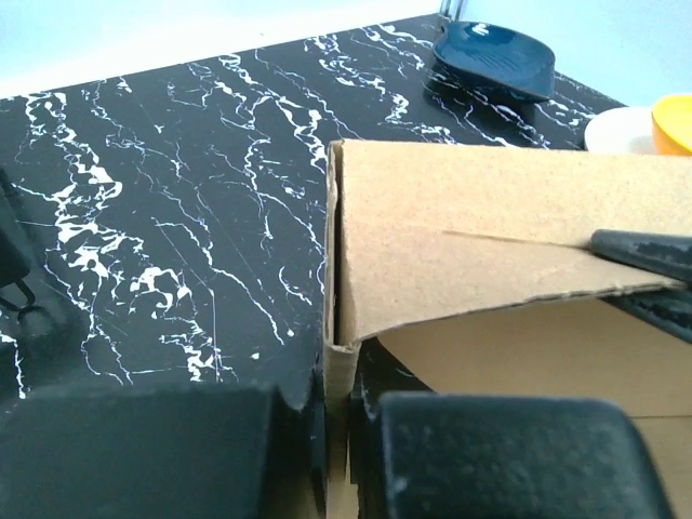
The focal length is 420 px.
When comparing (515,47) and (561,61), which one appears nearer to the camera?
(515,47)

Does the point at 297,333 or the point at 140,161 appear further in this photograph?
the point at 140,161

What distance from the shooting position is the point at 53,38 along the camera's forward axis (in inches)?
17.70

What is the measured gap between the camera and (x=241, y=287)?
0.975 ft

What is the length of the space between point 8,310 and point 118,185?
134 millimetres

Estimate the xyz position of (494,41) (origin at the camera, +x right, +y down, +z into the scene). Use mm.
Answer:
(193, -292, 550)

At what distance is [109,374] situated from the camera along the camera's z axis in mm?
248

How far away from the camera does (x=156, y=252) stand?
31.2cm

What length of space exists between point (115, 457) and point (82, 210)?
367mm

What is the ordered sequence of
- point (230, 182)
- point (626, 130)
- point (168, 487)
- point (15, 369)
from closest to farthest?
1. point (168, 487)
2. point (15, 369)
3. point (230, 182)
4. point (626, 130)

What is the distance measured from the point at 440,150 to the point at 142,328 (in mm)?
239

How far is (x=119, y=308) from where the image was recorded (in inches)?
10.96

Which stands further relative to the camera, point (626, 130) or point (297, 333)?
point (626, 130)

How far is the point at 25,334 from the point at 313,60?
0.450m

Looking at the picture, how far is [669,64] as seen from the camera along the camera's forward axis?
1.698 feet

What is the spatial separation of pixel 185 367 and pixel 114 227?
0.143 m

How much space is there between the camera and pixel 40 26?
437 millimetres

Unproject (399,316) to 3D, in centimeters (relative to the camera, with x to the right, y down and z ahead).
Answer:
(0.9, 0.9, 7.1)

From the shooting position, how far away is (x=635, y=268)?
79 millimetres

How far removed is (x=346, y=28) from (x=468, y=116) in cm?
27.4

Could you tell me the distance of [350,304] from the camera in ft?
0.242

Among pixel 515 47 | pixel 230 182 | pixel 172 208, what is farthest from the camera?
pixel 515 47

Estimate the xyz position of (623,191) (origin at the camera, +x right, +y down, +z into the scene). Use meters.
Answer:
(0.062, -0.016, 0.093)
